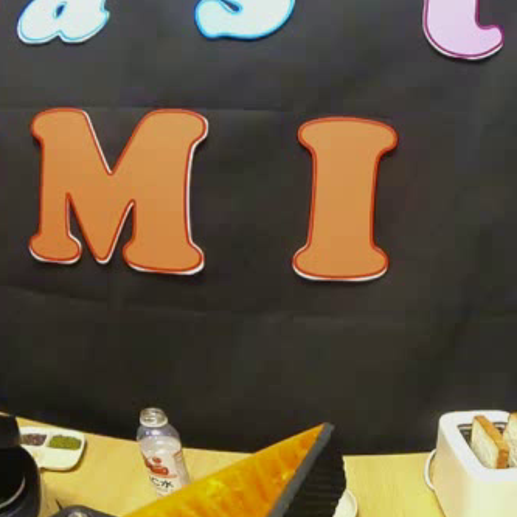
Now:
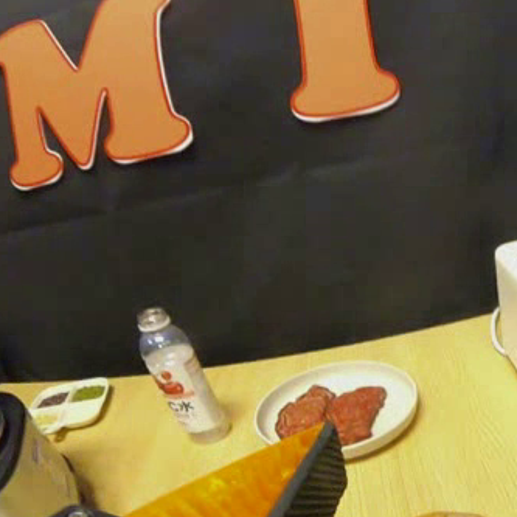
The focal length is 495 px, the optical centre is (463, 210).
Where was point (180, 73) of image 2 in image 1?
[203, 207]
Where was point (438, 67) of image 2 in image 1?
[424, 249]
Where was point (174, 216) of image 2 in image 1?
[173, 325]
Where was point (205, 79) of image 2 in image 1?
[223, 217]
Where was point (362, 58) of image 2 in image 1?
[362, 232]
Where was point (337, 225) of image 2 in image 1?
[312, 363]
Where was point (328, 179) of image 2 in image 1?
[312, 325]
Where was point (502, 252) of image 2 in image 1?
[444, 419]
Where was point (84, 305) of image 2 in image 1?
[76, 372]
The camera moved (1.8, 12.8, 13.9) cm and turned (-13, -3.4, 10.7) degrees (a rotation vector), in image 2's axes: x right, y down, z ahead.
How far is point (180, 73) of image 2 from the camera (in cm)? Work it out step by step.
Match in image 1: (203, 207)
Lens distortion: too large to triangulate
Depth by eye: about 61.6 cm
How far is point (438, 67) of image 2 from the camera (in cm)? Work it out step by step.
Match in image 1: (424, 249)
Lens distortion: too large to triangulate
Depth by eye: about 71.1 cm
